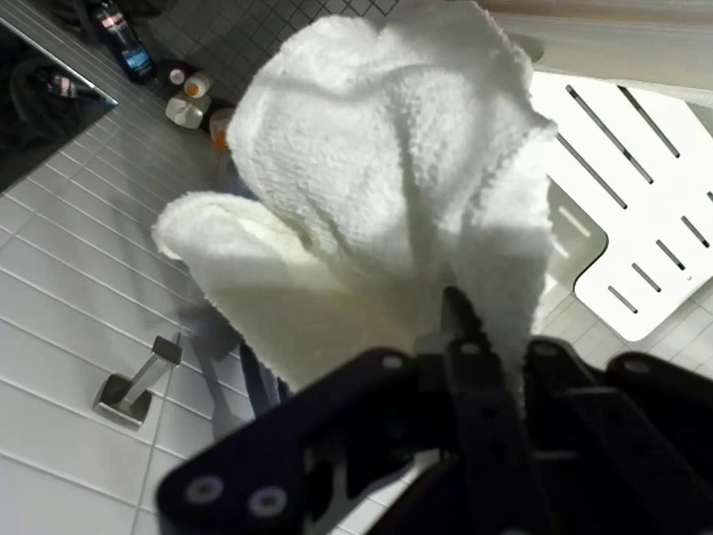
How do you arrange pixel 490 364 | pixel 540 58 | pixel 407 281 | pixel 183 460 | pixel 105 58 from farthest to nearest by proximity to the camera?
pixel 105 58 → pixel 540 58 → pixel 183 460 → pixel 407 281 → pixel 490 364

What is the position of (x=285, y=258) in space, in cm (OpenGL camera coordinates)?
(-2.4, 0.3, -18.8)

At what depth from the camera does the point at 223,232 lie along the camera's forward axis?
0.191 metres

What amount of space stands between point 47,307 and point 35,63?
98.0 cm

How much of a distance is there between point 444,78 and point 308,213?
60 millimetres

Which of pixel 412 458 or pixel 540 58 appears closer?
pixel 412 458

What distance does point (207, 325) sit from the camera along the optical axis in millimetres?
793

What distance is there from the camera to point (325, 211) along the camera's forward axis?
174 mm

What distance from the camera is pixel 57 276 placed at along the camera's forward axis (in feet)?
2.134

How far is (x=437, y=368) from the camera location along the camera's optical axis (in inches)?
4.86

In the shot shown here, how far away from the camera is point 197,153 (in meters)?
1.349

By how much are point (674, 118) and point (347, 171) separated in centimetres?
147.3

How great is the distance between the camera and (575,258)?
1.728 metres

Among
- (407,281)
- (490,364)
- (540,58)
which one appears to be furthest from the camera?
(540,58)

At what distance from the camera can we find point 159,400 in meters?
0.608

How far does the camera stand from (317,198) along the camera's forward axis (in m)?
0.174

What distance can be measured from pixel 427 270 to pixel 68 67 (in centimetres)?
125.5

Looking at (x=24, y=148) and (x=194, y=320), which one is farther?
(x=24, y=148)

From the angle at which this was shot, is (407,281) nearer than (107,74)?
Yes

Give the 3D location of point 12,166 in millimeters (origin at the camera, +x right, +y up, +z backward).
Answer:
(-875, 257, -1424)

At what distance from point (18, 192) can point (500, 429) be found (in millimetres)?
792

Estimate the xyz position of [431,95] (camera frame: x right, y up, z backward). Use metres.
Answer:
(0.022, 0.049, -0.155)

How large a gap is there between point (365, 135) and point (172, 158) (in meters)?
1.131
